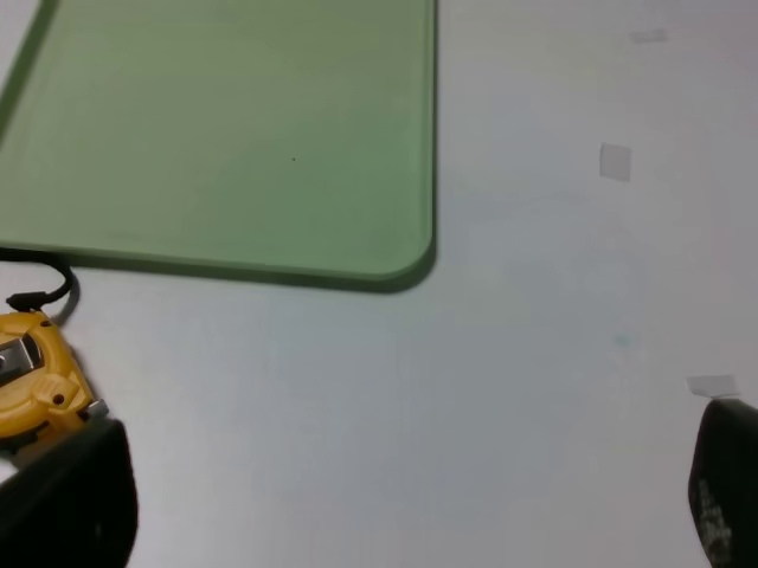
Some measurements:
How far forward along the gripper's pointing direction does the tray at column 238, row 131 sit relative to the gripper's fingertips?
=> 36.4 cm.
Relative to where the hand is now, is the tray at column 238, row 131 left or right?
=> Left.
